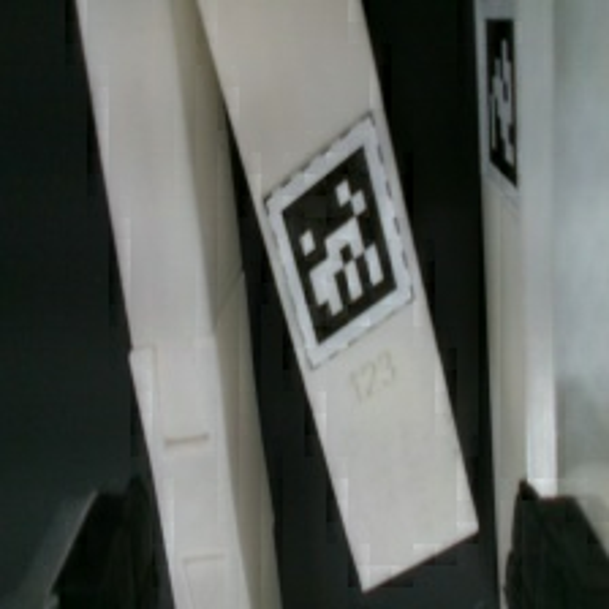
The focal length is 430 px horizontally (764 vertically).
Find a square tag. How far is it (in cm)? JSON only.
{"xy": [335, 224], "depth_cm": 9.5}
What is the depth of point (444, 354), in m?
0.128
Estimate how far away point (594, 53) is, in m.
0.105
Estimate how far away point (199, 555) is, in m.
0.114
